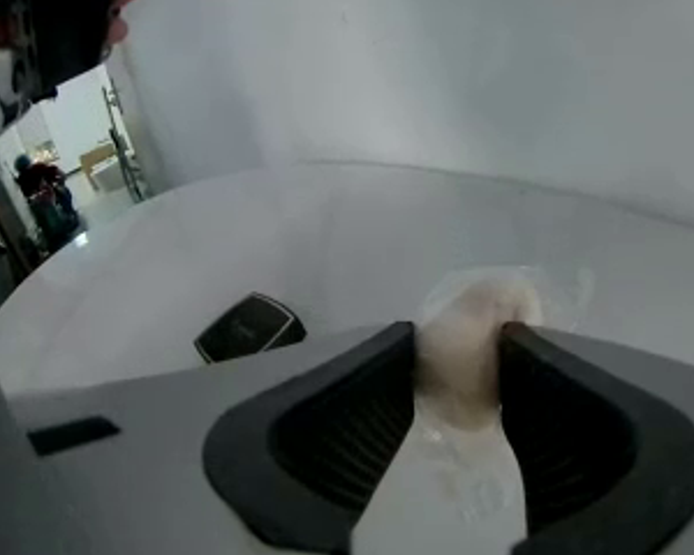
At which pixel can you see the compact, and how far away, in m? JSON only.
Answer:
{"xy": [248, 329], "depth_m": 0.288}

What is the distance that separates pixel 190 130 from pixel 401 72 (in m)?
1.289

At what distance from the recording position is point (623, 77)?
7.67 inches

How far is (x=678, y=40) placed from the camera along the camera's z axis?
0.461 ft

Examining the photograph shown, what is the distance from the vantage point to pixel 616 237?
9.70 inches

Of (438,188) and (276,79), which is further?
(276,79)

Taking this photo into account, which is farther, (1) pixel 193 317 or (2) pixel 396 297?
(1) pixel 193 317

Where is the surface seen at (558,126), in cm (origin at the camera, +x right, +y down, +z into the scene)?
(20.2, -14.0, 27.4)

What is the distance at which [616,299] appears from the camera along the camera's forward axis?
0.690 feet

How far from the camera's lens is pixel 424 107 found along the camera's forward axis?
394 millimetres

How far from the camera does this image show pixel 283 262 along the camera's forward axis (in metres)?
0.387

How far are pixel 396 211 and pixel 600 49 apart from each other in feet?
0.891

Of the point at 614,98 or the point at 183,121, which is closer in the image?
the point at 614,98

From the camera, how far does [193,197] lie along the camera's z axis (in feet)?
2.093

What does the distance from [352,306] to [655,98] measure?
314 millimetres

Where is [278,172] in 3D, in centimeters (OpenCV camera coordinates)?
(-12.5, -17.7, 61.7)

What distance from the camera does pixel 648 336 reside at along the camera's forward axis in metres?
0.181

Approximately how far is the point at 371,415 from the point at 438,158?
402 mm
